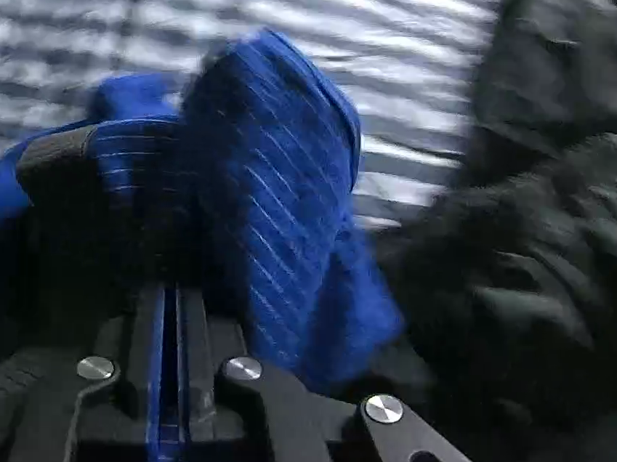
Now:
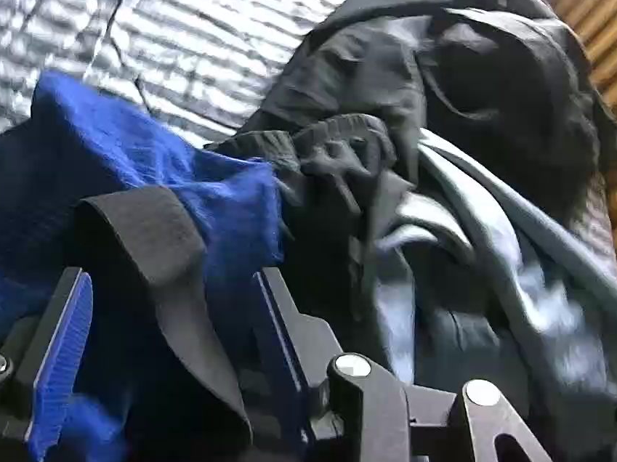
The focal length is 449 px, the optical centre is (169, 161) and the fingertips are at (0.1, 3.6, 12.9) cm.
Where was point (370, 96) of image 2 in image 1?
[601, 98]
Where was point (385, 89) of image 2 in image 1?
[614, 86]
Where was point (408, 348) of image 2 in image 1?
out of view
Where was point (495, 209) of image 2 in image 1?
out of view
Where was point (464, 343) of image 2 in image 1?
out of view
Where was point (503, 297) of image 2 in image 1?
out of view
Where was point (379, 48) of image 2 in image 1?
[591, 24]
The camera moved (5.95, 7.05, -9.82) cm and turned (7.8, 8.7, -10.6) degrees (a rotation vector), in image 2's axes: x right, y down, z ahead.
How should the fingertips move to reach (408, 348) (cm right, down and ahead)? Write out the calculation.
In image 1: out of view, so can't triangulate
Depth by eye ≈ 18.7 cm
Right of the camera ≈ 11.9 cm
Down from the camera ≈ 9.4 cm
Offset = (right, down, depth) - fingertips = (11.9, 9.4, 18.7) - (0.1, 3.6, 12.9) = (11.8, 5.8, 5.8) cm
Would the fingertips close on that exact spot? no
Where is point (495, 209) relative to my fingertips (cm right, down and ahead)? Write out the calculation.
In image 1: out of view, so can't triangulate
Depth by eye ≈ 21.6 cm
Right of the camera ≈ 19.6 cm
Down from the camera ≈ 2.9 cm
Offset = (right, down, depth) - fingertips = (19.6, 2.9, 21.6) - (0.1, 3.6, 12.9) = (19.5, -0.7, 8.7) cm
Would the fingertips close on that exact spot? no
